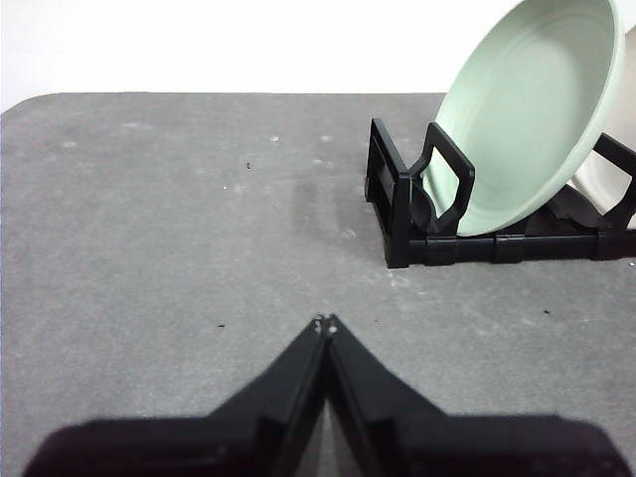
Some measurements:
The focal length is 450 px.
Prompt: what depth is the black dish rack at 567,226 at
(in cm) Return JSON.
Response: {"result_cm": 37}

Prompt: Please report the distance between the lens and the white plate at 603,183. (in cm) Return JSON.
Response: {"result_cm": 40}

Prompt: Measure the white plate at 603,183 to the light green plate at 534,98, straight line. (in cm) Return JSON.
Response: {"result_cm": 12}

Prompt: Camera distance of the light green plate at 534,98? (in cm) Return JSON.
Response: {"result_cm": 34}

